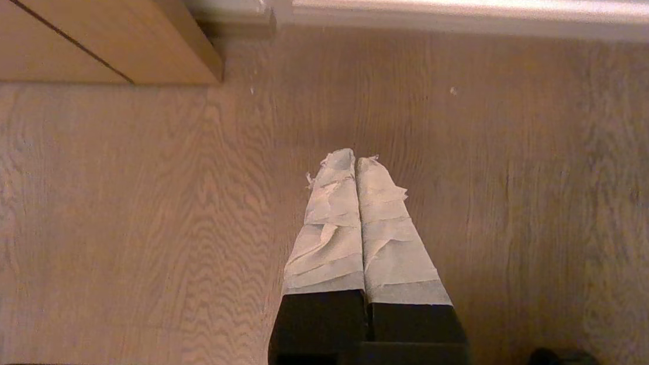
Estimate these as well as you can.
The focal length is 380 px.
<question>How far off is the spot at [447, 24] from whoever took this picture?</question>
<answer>Roughly 65.0 cm</answer>
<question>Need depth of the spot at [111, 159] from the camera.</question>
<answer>Roughly 64.7 cm</answer>
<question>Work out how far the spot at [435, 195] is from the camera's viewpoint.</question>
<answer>Roughly 63.7 cm</answer>
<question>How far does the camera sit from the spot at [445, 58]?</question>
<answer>Roughly 66.0 cm</answer>
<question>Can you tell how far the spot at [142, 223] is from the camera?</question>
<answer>Roughly 63.6 cm</answer>
